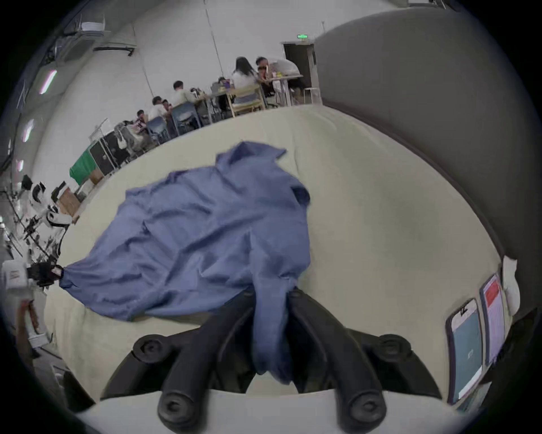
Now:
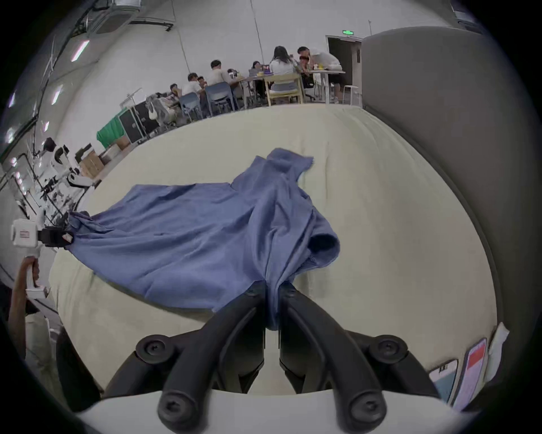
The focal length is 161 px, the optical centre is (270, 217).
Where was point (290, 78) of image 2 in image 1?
[250, 90]
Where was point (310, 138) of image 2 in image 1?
[276, 135]
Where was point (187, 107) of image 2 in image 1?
[154, 132]
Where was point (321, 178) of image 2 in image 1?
[291, 164]
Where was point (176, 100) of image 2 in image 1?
[143, 126]
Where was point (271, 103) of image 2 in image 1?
[235, 115]
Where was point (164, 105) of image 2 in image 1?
[132, 132]
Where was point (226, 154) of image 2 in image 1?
[198, 163]
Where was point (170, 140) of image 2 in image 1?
[142, 162]
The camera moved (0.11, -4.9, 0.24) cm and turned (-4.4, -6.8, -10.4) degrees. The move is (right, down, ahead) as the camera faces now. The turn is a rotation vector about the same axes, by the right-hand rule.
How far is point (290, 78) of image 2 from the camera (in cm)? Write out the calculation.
In image 1: (250, 90)
Lens distortion: too large to triangulate
Estimated depth ≈ 179.2 cm
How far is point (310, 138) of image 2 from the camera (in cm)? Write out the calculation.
In image 1: (276, 135)
Lens distortion: too large to triangulate
Estimated depth ≈ 49.4 cm
